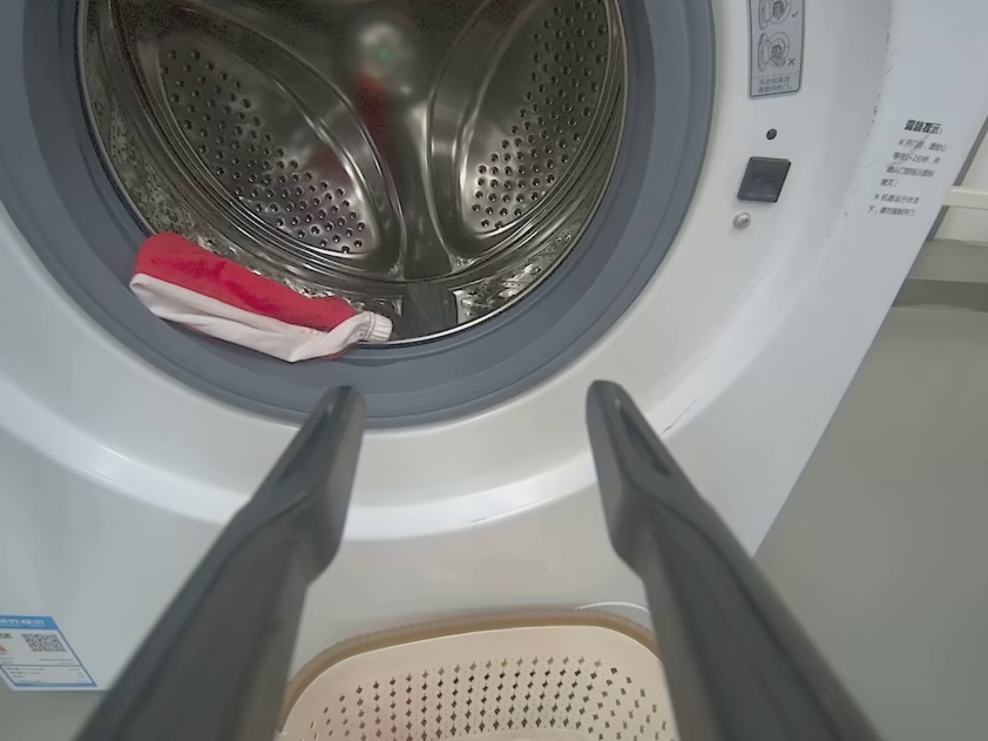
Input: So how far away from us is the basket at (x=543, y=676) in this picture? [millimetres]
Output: 444
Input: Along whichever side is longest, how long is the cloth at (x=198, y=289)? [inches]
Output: 5.2
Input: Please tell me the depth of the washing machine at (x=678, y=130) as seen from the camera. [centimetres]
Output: 27.4
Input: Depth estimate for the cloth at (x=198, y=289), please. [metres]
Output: 0.331
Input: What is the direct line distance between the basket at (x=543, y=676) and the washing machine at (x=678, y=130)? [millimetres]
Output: 414
